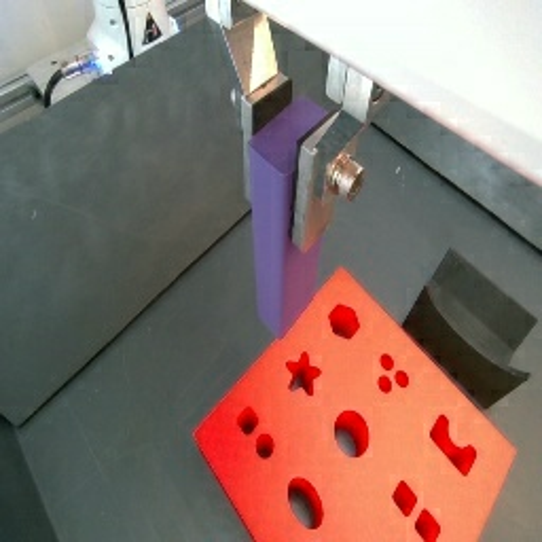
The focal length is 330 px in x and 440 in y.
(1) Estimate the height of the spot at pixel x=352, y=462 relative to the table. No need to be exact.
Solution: It's 2 inches up.
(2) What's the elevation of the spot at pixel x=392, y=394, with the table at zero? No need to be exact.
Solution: Its height is 2 inches.
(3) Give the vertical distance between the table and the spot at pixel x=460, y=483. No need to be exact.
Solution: It's 2 inches up.
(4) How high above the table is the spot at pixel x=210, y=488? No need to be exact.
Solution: Its height is 0 inches.
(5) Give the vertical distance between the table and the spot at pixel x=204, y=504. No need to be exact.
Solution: It's 0 inches up.
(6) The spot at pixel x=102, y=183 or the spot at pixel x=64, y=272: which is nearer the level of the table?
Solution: The spot at pixel x=64, y=272 is lower.
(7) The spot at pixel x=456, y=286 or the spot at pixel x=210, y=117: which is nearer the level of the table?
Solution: The spot at pixel x=456, y=286 is lower.
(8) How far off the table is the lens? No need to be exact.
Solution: It's 15 inches up.
